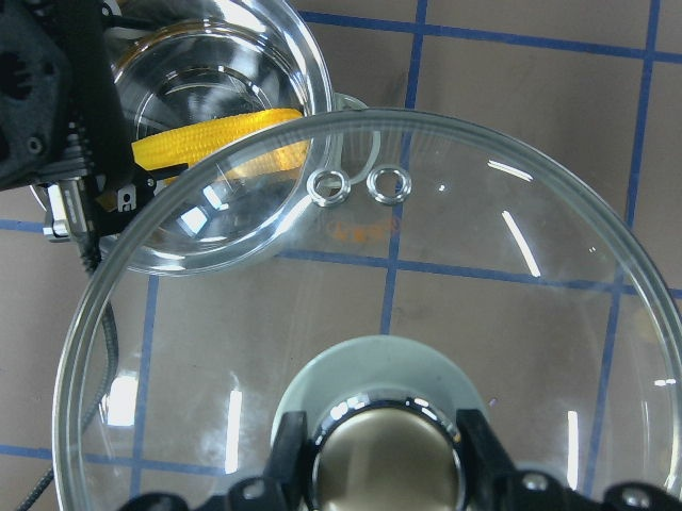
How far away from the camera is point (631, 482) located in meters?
0.107

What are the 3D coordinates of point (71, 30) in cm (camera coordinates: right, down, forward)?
(-13.1, -10.6, 23.3)

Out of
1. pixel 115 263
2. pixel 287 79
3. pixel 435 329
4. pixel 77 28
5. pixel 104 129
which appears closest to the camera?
pixel 115 263

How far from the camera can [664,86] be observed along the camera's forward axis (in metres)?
0.495

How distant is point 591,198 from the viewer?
0.643 feet

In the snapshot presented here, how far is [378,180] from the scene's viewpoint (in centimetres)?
22.8

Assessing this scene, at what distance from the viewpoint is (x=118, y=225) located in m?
0.294

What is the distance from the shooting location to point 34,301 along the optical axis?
1.658 feet

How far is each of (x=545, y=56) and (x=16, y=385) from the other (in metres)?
0.639

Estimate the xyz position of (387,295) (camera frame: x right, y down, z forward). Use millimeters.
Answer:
(40, 44, 499)

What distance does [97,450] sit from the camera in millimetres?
212

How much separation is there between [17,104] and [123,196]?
92mm

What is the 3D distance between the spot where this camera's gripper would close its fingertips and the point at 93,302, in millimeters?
124

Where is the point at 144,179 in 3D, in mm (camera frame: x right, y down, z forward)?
(-130, -47, 315)

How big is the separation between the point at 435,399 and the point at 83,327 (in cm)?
14.0

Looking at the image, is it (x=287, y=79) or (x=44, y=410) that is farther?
(x=44, y=410)

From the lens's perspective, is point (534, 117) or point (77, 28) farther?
point (534, 117)

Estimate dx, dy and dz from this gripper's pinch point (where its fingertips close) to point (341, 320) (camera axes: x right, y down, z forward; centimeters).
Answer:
(-1.7, 0.9, 33.5)

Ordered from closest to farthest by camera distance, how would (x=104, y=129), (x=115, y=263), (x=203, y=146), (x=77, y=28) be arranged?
(x=115, y=263) → (x=77, y=28) → (x=104, y=129) → (x=203, y=146)

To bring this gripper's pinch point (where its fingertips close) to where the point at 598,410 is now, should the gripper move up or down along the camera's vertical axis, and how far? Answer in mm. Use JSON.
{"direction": "down", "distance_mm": 86}

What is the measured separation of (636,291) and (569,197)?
0.045m

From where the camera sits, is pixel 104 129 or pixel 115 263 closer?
pixel 115 263

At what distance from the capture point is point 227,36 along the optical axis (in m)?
0.426

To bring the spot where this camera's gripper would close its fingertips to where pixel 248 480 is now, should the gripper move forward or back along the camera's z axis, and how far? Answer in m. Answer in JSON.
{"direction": "back", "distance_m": 0.044}

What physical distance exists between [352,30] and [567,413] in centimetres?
42.7

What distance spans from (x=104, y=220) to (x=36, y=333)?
30.5 centimetres

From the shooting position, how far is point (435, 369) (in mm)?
157
